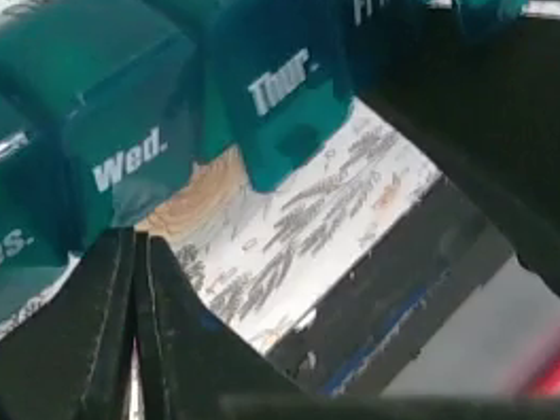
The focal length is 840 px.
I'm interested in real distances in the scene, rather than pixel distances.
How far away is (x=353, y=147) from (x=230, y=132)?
105 millimetres

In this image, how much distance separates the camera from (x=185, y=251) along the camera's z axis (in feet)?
0.69

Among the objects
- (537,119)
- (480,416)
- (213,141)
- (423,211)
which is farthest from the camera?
(423,211)

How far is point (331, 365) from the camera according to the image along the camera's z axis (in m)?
0.34

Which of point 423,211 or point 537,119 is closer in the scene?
point 537,119

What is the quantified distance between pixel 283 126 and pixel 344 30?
2.2 centimetres

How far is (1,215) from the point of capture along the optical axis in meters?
0.12

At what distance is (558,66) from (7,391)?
13.9 centimetres

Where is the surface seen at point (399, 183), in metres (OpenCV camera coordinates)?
(0.039, -0.009, 0.291)

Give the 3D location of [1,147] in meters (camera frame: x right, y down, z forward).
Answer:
(-0.039, -0.009, 0.112)

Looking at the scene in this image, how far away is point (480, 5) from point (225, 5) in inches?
2.69

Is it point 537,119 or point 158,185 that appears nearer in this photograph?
point 158,185

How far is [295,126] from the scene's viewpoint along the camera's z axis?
155mm

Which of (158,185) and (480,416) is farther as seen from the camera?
(158,185)

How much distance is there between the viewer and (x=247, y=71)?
0.14 metres

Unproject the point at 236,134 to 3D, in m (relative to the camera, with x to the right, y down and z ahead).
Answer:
(-0.008, -0.013, 0.148)

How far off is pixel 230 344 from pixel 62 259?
0.05 meters

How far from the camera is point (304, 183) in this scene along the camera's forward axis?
23.9 centimetres

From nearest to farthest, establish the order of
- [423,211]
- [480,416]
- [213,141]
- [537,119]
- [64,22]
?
[480,416] → [64,22] → [213,141] → [537,119] → [423,211]

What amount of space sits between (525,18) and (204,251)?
0.09 m

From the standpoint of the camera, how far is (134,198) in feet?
0.45

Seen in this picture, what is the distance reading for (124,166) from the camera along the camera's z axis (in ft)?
0.43

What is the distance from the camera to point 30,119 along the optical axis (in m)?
0.12
